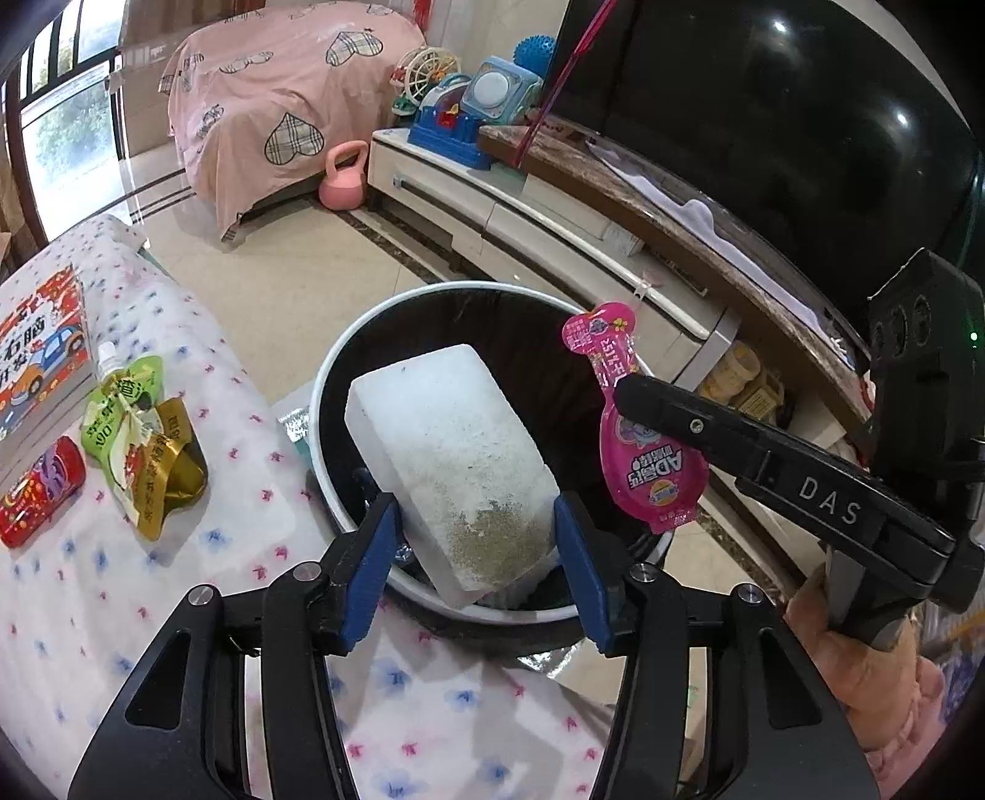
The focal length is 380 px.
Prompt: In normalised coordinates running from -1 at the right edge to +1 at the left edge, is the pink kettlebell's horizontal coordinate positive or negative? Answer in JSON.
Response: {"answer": "positive"}

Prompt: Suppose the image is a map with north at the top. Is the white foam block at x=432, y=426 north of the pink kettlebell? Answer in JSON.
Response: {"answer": "no"}

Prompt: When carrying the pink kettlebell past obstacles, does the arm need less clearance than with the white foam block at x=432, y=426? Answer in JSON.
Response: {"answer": "no"}

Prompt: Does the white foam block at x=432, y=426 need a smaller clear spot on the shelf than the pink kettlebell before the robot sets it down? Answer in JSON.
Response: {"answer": "yes"}

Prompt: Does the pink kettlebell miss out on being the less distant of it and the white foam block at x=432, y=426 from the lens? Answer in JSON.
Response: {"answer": "yes"}

